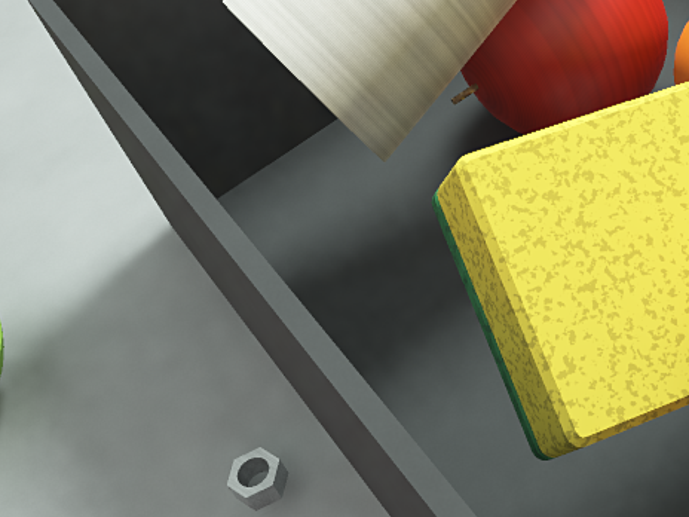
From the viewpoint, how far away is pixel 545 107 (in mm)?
452

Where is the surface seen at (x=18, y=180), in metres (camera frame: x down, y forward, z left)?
(-0.034, 0.593, 0.139)

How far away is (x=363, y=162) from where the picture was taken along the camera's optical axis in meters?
0.52

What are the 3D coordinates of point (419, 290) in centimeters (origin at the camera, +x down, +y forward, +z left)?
(1.1, 47.1, -2.6)

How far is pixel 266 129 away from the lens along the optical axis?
0.53 metres

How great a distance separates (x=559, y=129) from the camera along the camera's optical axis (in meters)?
0.33

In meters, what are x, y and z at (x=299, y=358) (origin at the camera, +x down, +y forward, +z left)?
(0.025, 0.348, 0.011)

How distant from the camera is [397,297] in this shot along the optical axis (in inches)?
18.59

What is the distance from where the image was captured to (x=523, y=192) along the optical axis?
12.57 inches

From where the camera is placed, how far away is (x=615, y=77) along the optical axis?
1.461 ft

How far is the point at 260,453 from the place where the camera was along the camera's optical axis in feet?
1.45

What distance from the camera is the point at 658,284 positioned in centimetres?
31.9
